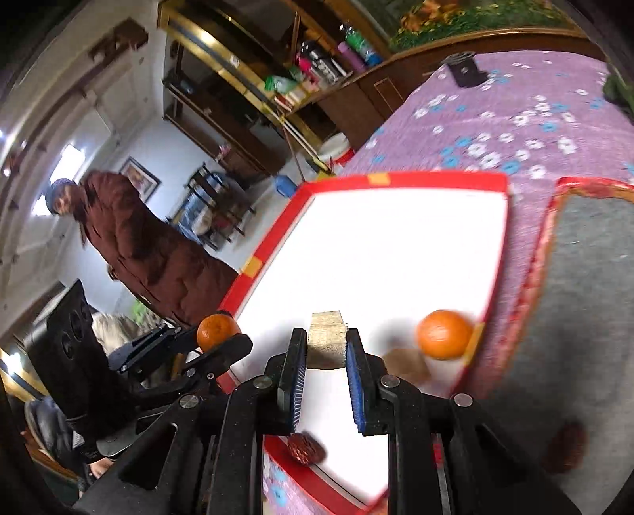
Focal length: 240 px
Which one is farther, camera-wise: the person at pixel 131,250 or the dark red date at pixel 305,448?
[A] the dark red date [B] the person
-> [B] the person
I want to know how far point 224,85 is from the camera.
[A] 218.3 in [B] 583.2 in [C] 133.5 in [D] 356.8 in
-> [C] 133.5 in
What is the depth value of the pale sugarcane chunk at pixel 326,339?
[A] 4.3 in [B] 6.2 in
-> [A] 4.3 in
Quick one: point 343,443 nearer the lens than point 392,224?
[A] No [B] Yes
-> [B] Yes
